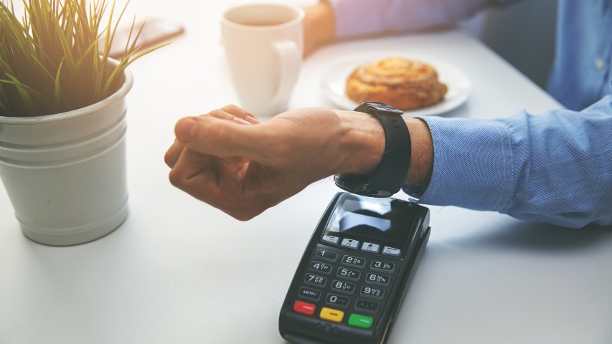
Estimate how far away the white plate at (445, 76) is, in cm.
86.0
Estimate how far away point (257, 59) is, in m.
0.76
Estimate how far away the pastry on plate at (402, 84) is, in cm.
78.6
